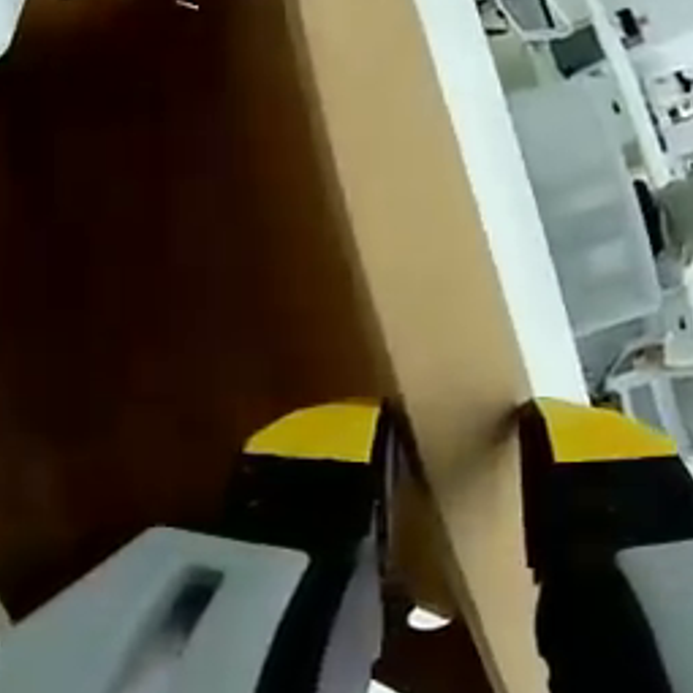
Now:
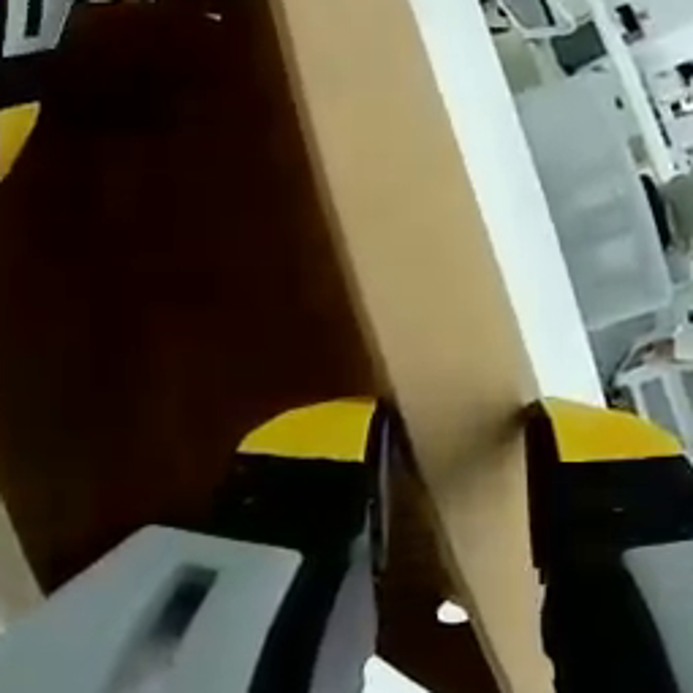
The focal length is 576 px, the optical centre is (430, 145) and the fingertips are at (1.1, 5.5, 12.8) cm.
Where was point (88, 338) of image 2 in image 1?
[58, 328]
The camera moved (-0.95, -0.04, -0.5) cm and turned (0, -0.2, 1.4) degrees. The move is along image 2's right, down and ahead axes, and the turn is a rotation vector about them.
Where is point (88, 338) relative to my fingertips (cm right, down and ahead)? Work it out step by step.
Same point in image 1: (58, 328)
Lens distortion: too large to triangulate
Depth by eye: about 24.3 cm
Right of the camera: about -17.4 cm
Down from the camera: about 9.8 cm
Offset = (right, down, depth) - fingertips = (-17.4, 9.8, 24.3) - (1.1, 5.5, 12.8) = (-18.5, 4.3, 11.5) cm
Between the fingers? no
